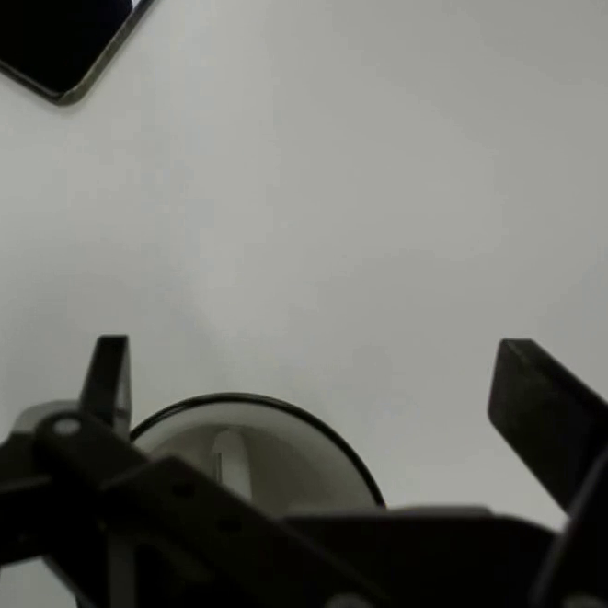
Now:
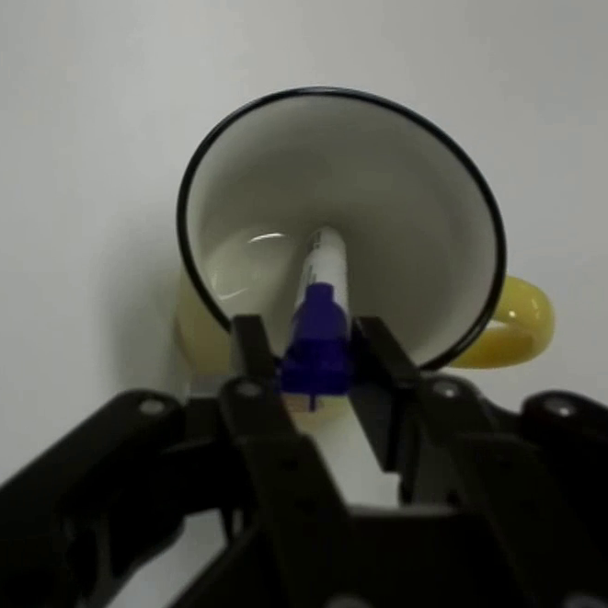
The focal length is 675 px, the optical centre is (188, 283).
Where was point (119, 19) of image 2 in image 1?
[11, 179]
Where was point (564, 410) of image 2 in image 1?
on the gripper
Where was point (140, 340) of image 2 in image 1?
hidden
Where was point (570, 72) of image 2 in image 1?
[481, 205]
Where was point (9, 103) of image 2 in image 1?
out of view
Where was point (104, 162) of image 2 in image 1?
[3, 353]
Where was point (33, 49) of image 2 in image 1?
out of view
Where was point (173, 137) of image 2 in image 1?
[74, 317]
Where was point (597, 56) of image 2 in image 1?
[509, 183]
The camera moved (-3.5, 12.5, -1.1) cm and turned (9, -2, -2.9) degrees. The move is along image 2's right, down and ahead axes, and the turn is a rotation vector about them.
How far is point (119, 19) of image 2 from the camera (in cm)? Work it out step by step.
Match in image 1: (11, 179)
Lens distortion: small
Corrected for the turn = (11, 179) rotated by (-9, 2, 2.9) degrees = (41, 278)
Shift in y = 278 - 19 = 259 px
Pixels from centre = 278 - 283 = -5 px
Depth = (focal length * move down - pixels from centre * move ahead) / shift = (675 * 12.5 - (-5) * (-1.1)) / 259 = (8437.5 - 5.5) / 259 = 8432 / 259 = 32.6 cm
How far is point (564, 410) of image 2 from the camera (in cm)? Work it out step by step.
Match in image 1: it moves with the camera, so can't triangulate
Estimated depth ~ 11.8 cm
